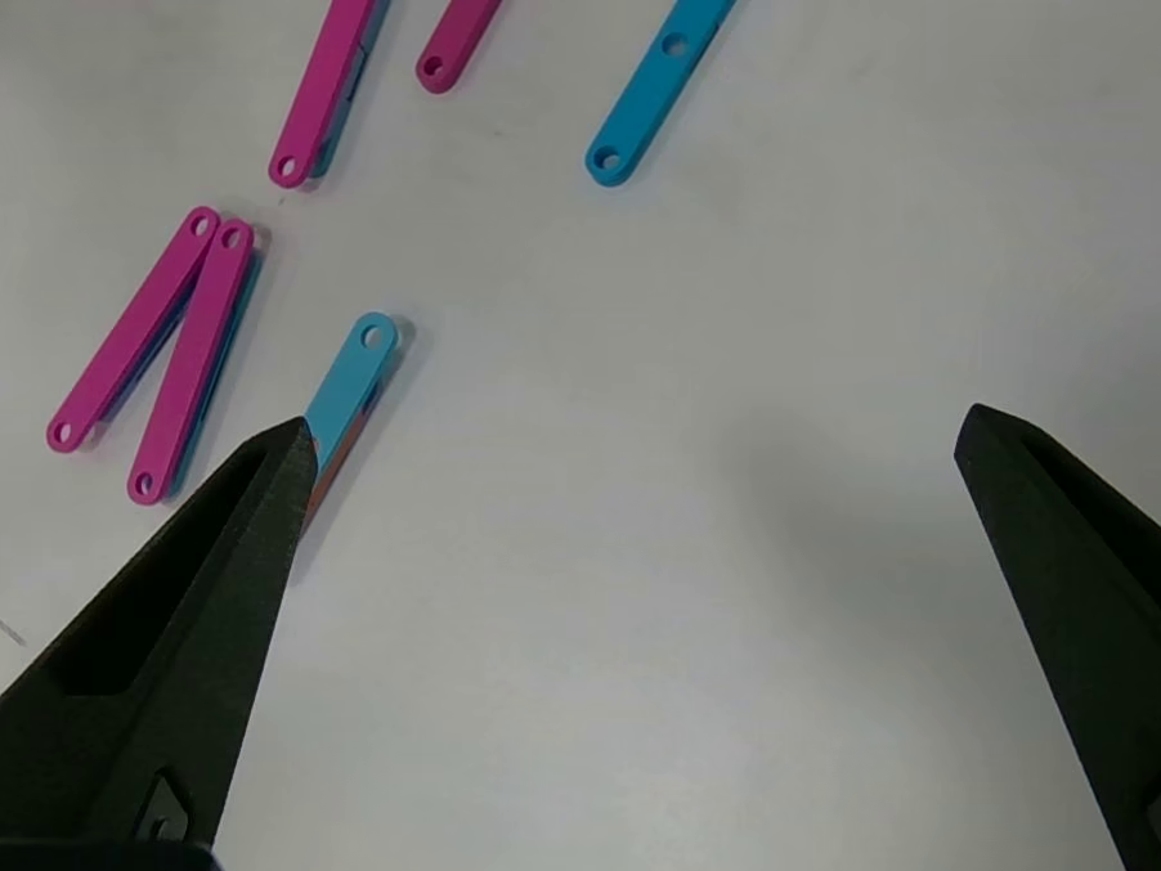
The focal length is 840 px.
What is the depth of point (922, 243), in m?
0.280
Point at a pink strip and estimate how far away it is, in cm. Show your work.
Pixel: (134, 332)
Edges: (55, 451), (215, 213)
Apparent span = √((215 − 55)² + (451 − 213)²) = 287 px
Physical span ≈ 13.0 cm
Depth = focal length × physical span ÷ apparent span = 840 × 13.0 ÷ 287 = 38.0 cm
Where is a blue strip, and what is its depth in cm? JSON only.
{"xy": [654, 88], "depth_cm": 31.4}
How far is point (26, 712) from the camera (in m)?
0.076
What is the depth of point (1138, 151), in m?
0.264
